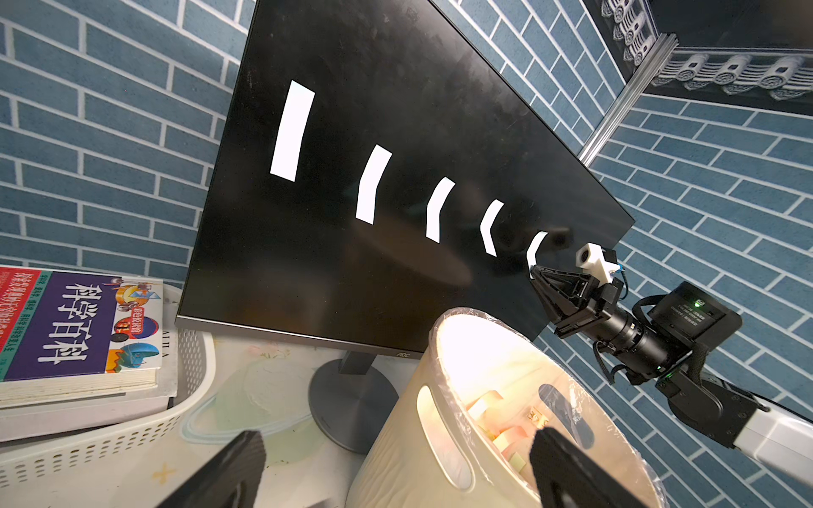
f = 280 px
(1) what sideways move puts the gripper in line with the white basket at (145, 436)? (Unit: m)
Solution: 0.310m to the left
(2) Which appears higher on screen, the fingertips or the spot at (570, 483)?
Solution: The fingertips
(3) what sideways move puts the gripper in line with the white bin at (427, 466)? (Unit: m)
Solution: 0.028m to the right
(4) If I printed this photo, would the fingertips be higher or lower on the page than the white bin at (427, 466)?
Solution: Higher
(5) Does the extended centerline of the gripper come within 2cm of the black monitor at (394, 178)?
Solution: No
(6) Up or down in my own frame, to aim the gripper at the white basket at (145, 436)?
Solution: Down
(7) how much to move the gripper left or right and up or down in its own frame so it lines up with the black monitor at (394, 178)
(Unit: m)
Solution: 0.004m to the left; 0.034m up
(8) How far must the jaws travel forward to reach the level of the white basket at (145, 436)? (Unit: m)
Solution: 0.165m
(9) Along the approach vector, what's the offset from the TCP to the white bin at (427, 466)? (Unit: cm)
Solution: 10.0cm
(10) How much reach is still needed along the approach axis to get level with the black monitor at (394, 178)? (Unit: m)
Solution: 0.254m
